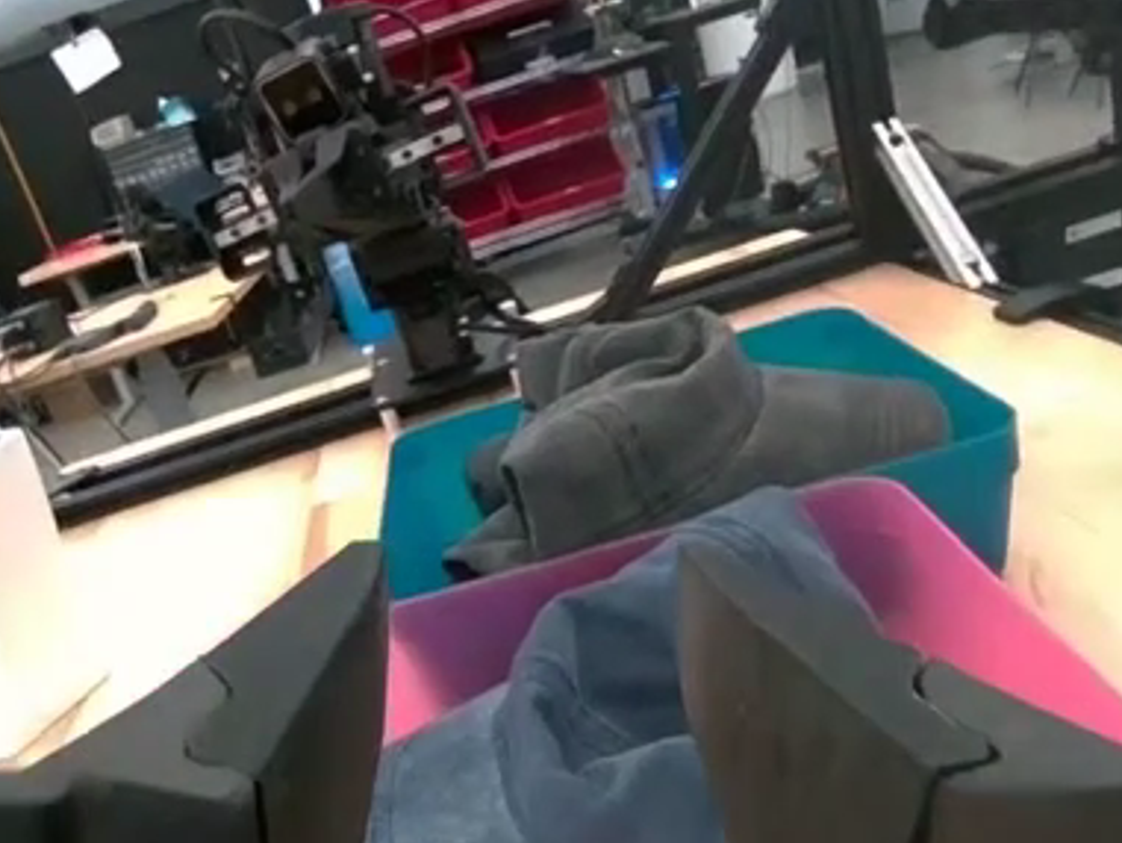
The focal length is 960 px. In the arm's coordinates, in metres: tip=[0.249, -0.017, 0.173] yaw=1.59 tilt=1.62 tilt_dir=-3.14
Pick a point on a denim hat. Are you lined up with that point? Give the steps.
Denim hat: at (590, 773)
Going straight down, the gripper lands: below the image
Error right in the image ≈ -0.006 m
Error up in the image ≈ 0.099 m
Image right, in the arm's axes = (cos(yaw), sin(yaw)) = (cos(1.59), sin(1.59)) = (-0.019, 1.000)
Image up, in the arm's axes = (-sin(yaw), cos(yaw)) = (-1.000, -0.019)
Move = error right × image right + error up × image up = -0.006 × (-0.019, 1.000) + 0.099 × (-1.000, -0.019) = (-0.099, -0.008) m
Goal = tip + move = (0.249, -0.017) + (-0.099, -0.008) = (0.150, -0.025) m
Distance to move = √((-0.099)² + (-0.008)²) = 0.099 m
Lined up (within 0.02 m)? 0.099 ≥ 0.02, so no
